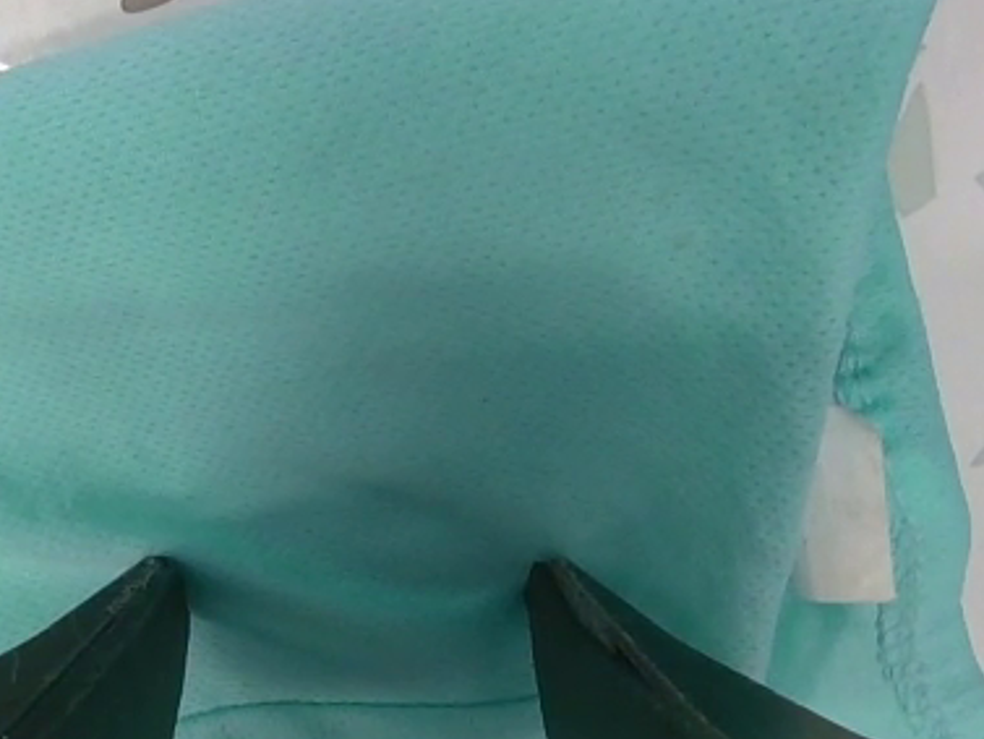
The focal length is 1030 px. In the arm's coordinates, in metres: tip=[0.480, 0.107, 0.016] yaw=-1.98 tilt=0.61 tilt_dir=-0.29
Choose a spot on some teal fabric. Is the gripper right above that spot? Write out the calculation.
Teal fabric: at (398, 275)
Where the gripper would land: (353, 583)
Gap right in the image: about 0.007 m
Gap up in the image: about 0.044 m
Image right, in the arm's axes = (cos(yaw), sin(yaw)) = (cos(-1.98), sin(-1.98)) = (-0.398, -0.917)
Image up, in the arm's axes = (-sin(yaw), cos(yaw)) = (0.917, -0.398)
Move = gap right * image right + gap up * image up = 0.007 * (-0.398, -0.917) + 0.044 * (0.917, -0.398) = (0.038, -0.024) m
Target = tip + move = (0.480, 0.107) + (0.038, -0.024) = (0.518, 0.083) m
Length of the move = sqrt(0.038^2 + (-0.024)^2) = 0.045 m
Lined up (within 0.02 m)? 0.045 >= 0.02, so no
